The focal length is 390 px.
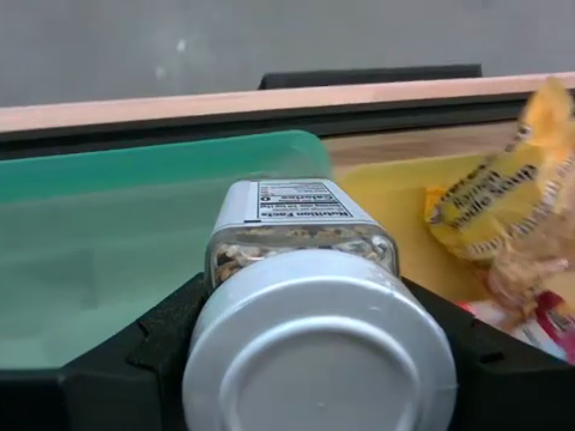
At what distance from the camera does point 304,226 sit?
0.09 metres

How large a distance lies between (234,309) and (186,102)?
0.24 metres

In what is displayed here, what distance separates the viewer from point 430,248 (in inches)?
12.37

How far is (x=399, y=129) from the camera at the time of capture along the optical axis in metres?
0.32

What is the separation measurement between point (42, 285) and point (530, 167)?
0.31 m

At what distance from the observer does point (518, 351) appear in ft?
0.22

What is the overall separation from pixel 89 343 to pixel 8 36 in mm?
694

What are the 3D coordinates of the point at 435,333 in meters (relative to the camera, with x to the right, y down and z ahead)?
(0.023, 0.019, 0.062)

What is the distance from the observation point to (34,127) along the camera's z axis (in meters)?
0.24

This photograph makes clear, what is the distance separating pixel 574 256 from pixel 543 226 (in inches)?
1.04

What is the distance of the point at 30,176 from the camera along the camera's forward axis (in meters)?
0.21

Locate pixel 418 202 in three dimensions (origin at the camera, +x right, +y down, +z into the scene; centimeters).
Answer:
(10.3, -1.0, 31.8)

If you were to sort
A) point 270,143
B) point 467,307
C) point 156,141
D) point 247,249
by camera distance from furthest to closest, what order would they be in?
point 467,307, point 156,141, point 270,143, point 247,249

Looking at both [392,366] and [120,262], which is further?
[120,262]

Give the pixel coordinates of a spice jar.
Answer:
[302, 250]

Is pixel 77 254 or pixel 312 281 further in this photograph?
pixel 77 254

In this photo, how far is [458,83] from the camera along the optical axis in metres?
0.34

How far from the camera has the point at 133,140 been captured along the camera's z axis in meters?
0.25
